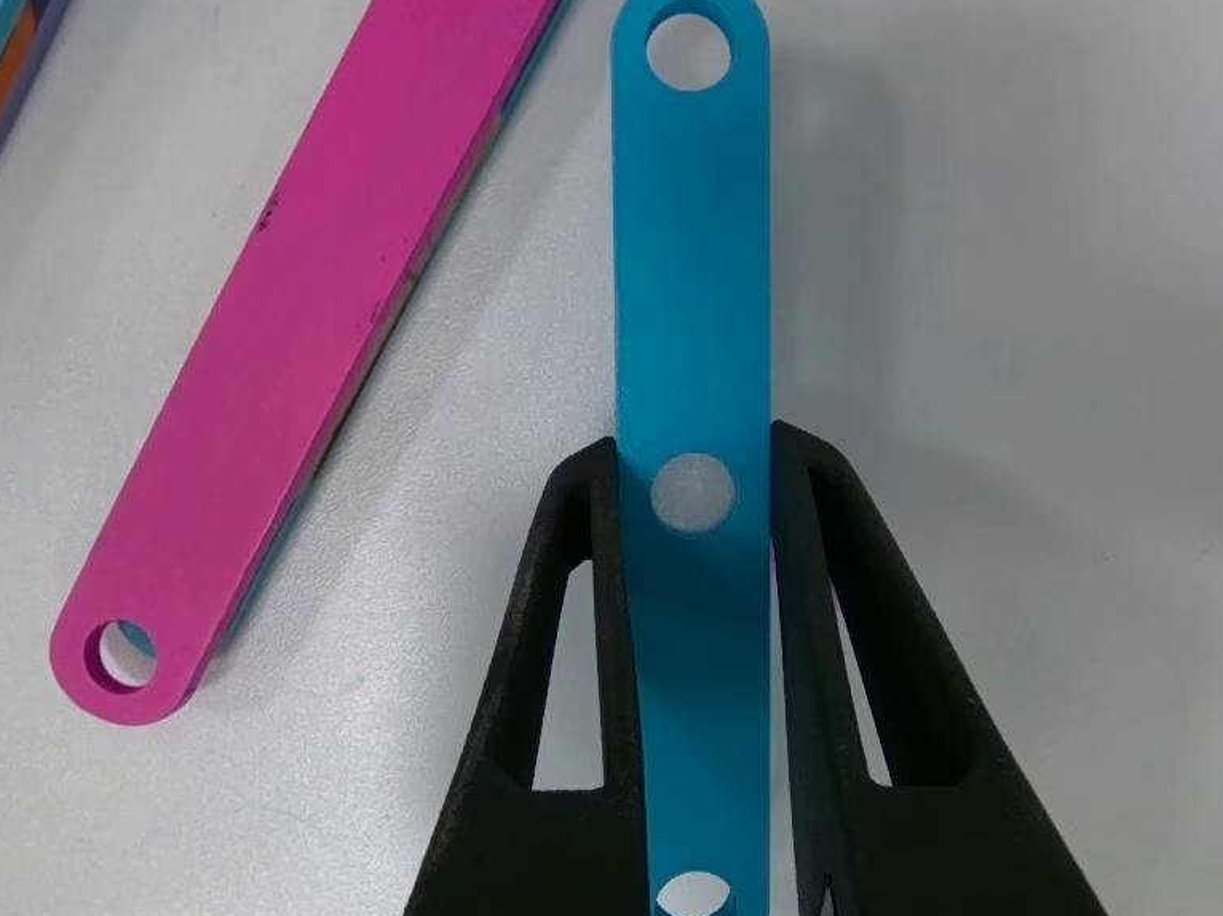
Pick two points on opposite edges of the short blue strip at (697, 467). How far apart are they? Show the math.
Real size ≈ 1.8 cm
Endpoints: (620, 467), (768, 467)
Size in the image = 768 - 620 = 148 px
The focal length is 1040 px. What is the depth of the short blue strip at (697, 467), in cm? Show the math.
Depth = focal length · real size / size in the image = 1040 · 1.8 / 148 = 12.6 cm
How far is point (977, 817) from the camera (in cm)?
8.2
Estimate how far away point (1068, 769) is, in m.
0.14
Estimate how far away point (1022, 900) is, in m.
0.08
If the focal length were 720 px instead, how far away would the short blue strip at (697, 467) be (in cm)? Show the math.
Depth = focal length · real size / size in the image = 720 · 1.8 / 148 = 8.8 cm
